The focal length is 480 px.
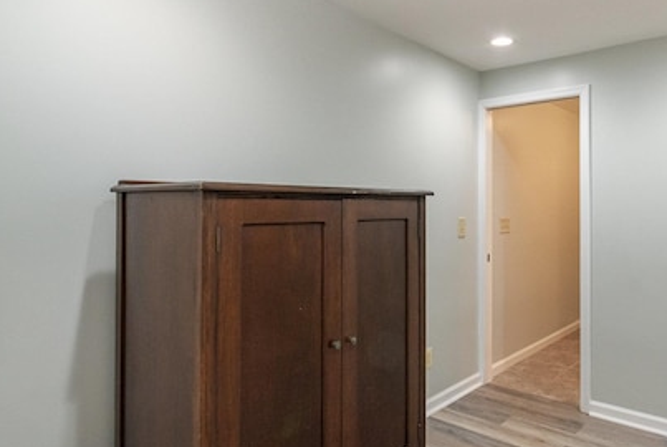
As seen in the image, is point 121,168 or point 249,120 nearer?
point 121,168

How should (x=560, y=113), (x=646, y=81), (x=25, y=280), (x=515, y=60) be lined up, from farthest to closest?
(x=560, y=113), (x=515, y=60), (x=646, y=81), (x=25, y=280)

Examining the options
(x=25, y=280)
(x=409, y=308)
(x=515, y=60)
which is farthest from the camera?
(x=515, y=60)

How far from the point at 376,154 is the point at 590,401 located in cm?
214

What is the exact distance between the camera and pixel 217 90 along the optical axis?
2107 mm

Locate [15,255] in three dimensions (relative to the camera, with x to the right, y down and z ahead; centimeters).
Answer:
(-95, 10, 163)

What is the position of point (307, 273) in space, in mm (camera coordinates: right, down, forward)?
(-76, 166, 1606)

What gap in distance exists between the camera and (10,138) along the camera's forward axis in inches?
63.7

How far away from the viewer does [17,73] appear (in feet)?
5.34

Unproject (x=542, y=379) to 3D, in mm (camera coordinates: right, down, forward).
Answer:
(1667, 1247, 3611)

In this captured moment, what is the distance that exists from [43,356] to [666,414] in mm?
3151

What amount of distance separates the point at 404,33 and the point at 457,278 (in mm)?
1694

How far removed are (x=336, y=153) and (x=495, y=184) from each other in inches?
67.0

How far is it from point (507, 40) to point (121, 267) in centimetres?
247

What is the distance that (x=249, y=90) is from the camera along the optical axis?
222 centimetres

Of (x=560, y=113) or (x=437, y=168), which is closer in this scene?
(x=437, y=168)

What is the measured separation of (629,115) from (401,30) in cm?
152

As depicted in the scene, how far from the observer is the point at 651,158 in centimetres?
269

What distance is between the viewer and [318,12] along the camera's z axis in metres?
2.48

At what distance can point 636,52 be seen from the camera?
9.01ft

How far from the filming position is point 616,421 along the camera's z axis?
2.83 meters

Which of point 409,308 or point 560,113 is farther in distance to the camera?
point 560,113

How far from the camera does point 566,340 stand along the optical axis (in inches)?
182
